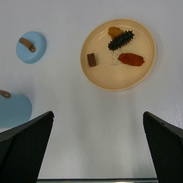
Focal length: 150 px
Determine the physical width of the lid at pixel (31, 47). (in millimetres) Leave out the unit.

107

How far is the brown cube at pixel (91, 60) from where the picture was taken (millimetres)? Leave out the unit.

415

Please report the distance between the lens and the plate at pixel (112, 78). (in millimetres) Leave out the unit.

402

